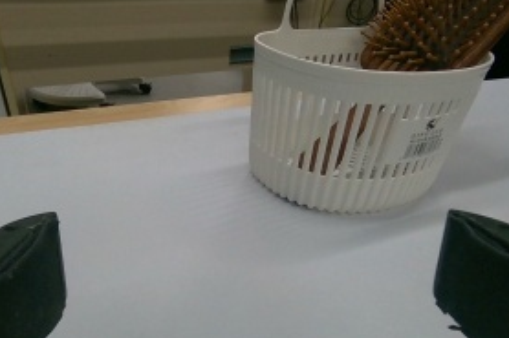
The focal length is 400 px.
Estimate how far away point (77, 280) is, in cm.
21.9
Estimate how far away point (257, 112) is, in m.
0.277
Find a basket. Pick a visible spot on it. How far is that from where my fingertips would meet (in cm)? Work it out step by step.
Where the fingertips would meet: at (241, 229), depth ~ 11.4 cm
Basket: at (356, 126), depth ~ 23.5 cm
Forward = object depth - fingertip depth = 23.5 - 11.4 = 12.1 cm
Right of the fingertips ~ 7.9 cm
Down from the fingertips ~ -5.3 cm
Straight-line distance = sqrt(forward**2 + right**2 + down**2) = sqrt(12.1**2 + 7.9**2 + (-5.3)**2) = 15.4 cm
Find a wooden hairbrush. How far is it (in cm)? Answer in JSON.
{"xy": [442, 22], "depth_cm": 26.9}
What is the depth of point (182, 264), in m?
0.233
